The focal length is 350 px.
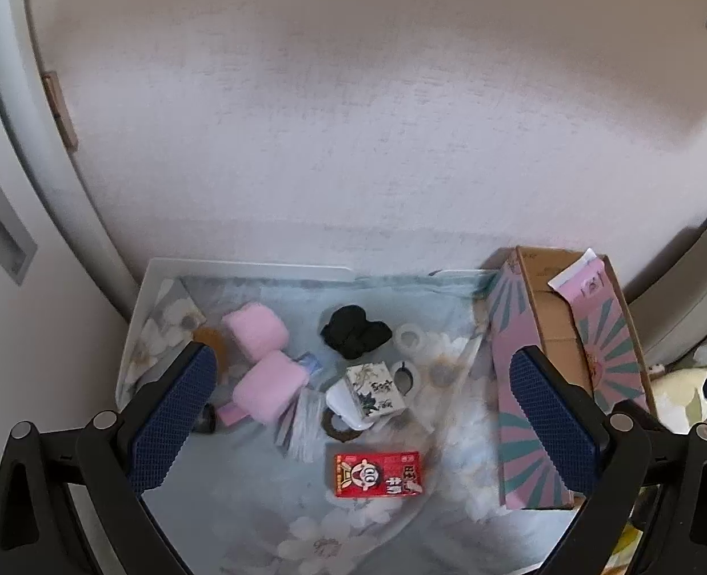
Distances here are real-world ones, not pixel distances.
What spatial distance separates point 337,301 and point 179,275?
0.786ft

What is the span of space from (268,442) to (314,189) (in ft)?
0.96

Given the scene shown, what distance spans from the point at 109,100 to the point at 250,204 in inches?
8.22

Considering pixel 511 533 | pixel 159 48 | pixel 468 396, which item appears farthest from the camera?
pixel 468 396

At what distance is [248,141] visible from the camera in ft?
1.04

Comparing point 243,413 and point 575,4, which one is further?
point 243,413

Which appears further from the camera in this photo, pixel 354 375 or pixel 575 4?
pixel 354 375

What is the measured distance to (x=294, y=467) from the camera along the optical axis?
1.184ft

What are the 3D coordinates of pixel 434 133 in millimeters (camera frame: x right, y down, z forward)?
(71, -135, 283)

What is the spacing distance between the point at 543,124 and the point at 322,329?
13.86 inches

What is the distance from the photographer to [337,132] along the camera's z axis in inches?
11.82

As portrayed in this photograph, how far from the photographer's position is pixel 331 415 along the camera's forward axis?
1.309 ft

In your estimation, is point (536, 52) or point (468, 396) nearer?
point (536, 52)

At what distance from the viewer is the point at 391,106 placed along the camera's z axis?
0.879 feet

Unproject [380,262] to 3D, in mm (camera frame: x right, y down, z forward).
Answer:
(33, -30, 431)

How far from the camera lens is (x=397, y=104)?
0.27 meters

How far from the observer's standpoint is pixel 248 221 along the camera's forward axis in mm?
407

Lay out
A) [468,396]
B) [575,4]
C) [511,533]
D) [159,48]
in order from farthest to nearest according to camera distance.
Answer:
[468,396], [511,533], [159,48], [575,4]

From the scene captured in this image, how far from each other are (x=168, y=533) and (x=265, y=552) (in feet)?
0.39

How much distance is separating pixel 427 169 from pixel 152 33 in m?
0.30

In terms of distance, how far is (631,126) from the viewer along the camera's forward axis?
9.71 inches

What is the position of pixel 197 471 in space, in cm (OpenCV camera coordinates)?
(-18.4, 21.8, 34.2)

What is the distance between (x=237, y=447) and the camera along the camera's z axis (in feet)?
1.20
